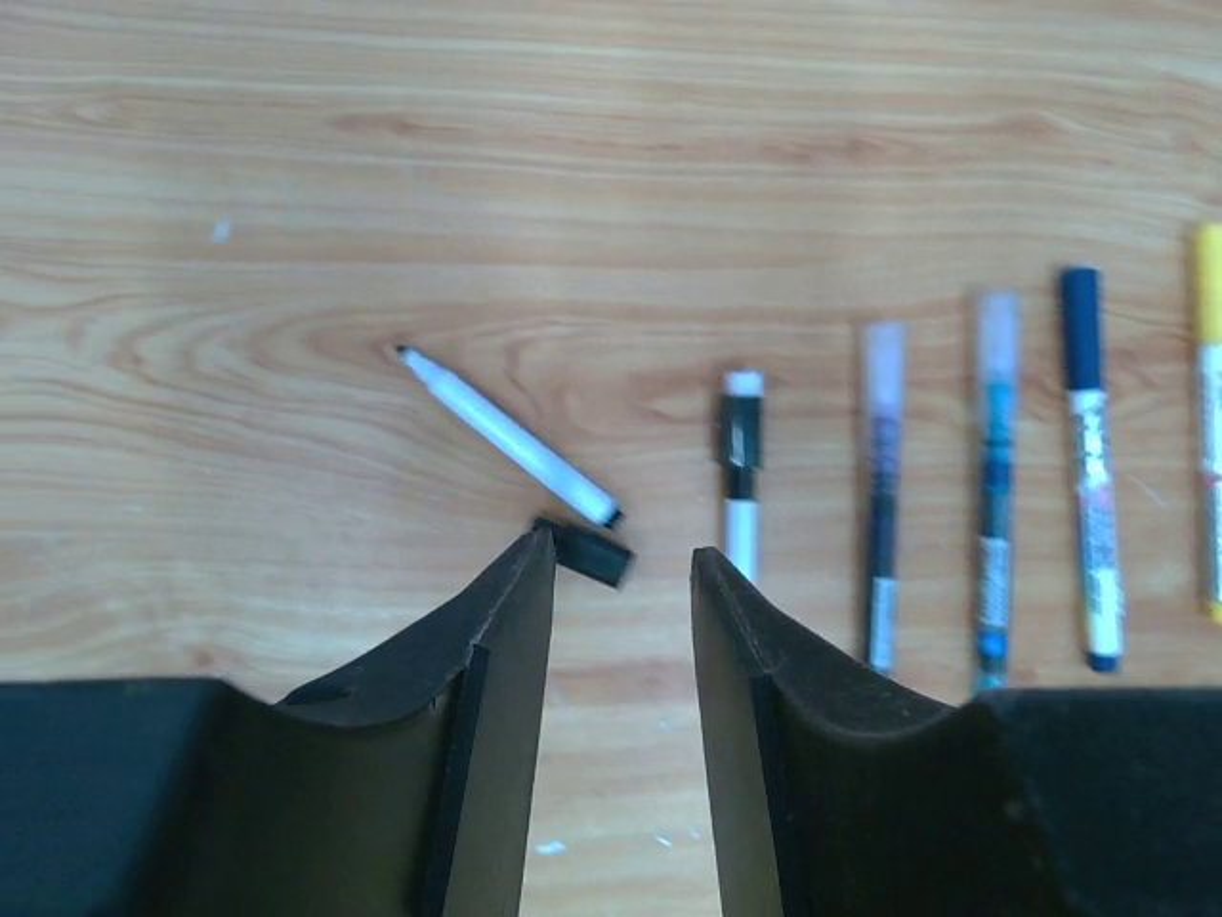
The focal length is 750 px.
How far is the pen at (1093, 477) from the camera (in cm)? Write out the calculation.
True size ~ 14.1 cm
Edge pixels: (1077, 267), (1108, 671)
Size in pixels = sqrt((1108 - 1077)**2 + (671 - 267)**2) = 405 px
Distance = focal length * true size / size in pixels = 750 * 14.1 / 405 = 26.1 cm
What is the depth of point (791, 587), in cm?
25.0
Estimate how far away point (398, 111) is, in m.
0.226
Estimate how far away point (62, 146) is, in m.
0.214
